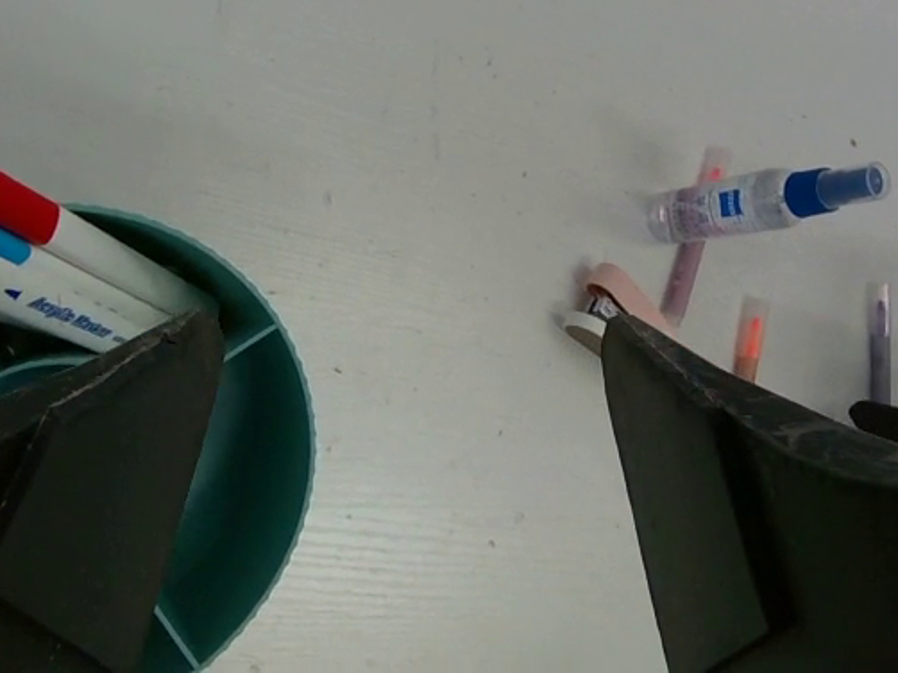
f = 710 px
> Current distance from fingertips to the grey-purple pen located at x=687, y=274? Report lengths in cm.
31.2 centimeters
